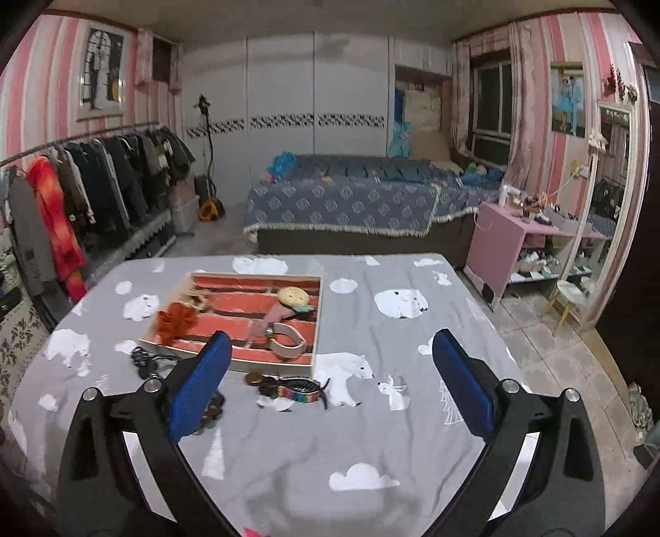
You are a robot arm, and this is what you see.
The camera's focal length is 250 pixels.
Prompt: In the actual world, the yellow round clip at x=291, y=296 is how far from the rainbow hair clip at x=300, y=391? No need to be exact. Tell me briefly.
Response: Close to 19 cm.

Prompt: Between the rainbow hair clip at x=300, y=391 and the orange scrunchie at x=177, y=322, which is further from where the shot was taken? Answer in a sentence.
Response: That would be the orange scrunchie.

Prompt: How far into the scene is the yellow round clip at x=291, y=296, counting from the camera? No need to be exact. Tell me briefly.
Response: 47 cm or so.

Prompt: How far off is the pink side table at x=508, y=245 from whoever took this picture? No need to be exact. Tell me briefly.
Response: Maybe 138 cm.

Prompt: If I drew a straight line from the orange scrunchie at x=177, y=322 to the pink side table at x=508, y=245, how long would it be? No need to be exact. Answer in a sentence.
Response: That's roughly 177 cm.

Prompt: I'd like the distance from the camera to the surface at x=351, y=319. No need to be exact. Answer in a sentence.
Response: I'd estimate 47 cm.

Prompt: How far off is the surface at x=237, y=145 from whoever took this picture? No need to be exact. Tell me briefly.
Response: Roughly 312 cm.

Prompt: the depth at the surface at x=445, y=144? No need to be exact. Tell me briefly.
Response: About 314 cm.

